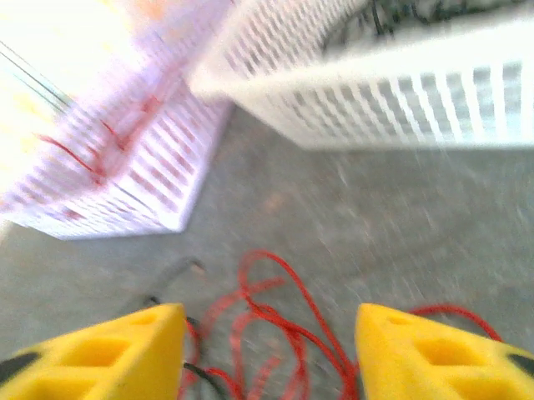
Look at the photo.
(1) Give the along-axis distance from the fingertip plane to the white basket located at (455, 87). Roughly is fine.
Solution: 8 cm
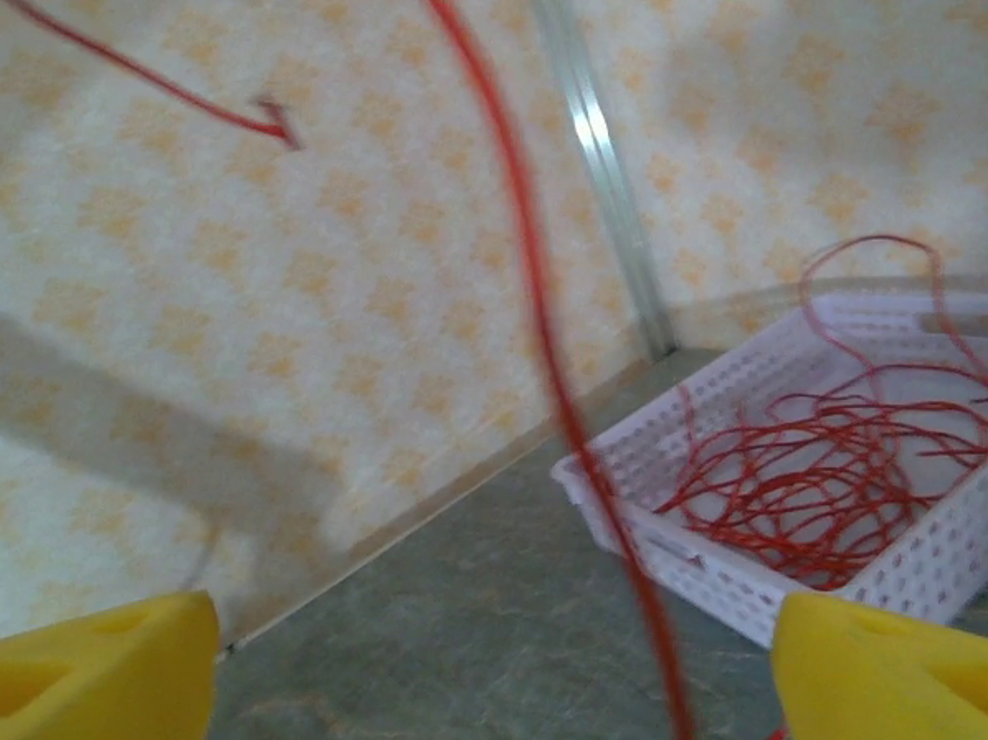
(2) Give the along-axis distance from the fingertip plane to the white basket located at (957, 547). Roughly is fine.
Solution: 20 cm
